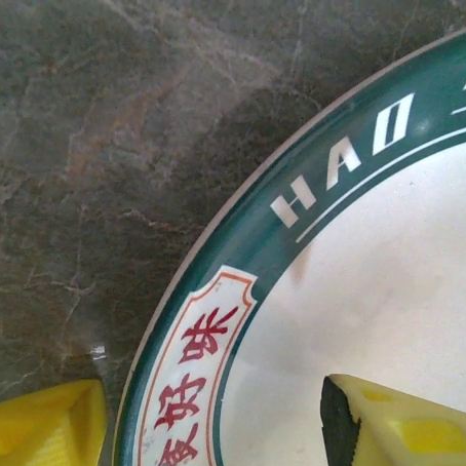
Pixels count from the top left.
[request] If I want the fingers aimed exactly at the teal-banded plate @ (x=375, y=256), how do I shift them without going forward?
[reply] 0.037 m to the right and 0.031 m up, then it's aligned.
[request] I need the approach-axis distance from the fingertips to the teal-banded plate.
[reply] 0.013 m ahead.
